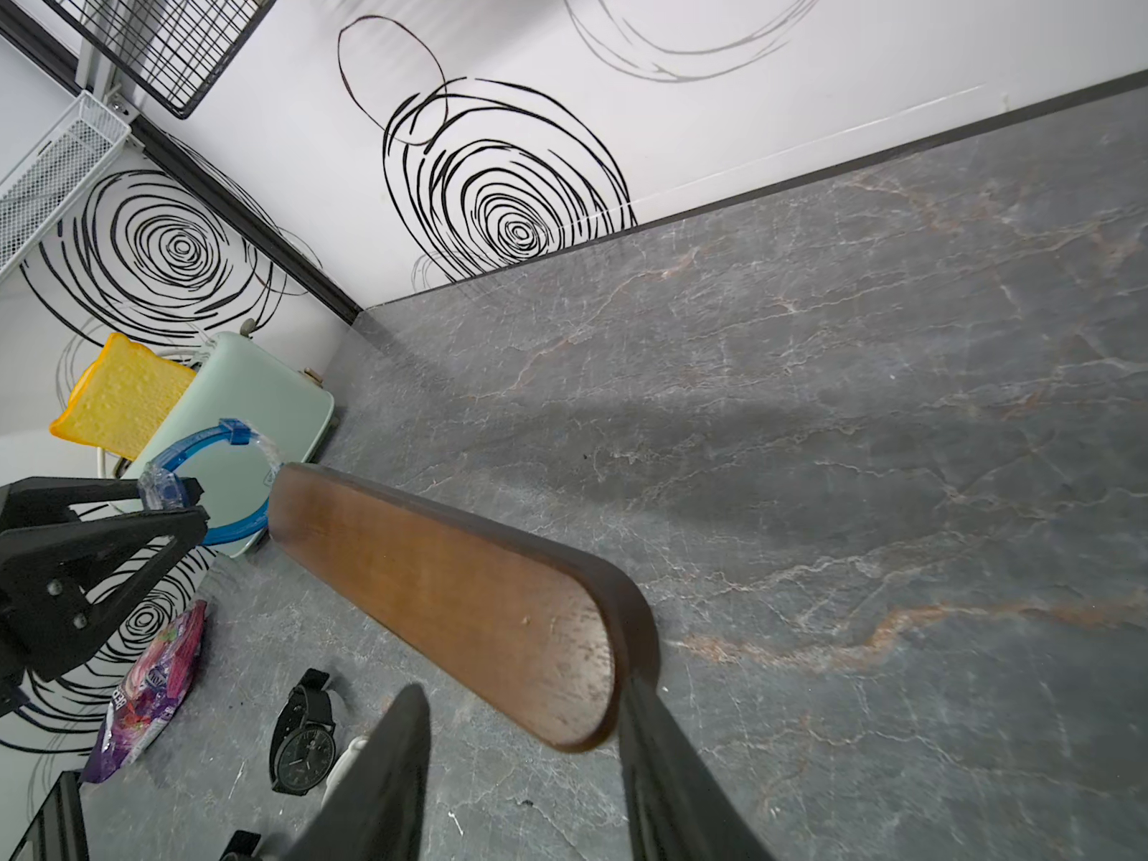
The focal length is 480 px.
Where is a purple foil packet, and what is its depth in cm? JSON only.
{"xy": [144, 701], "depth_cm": 52.4}
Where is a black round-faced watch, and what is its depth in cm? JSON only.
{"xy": [302, 740], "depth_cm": 35.0}
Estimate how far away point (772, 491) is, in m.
0.265
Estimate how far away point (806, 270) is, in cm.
32.3
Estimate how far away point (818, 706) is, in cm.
20.8
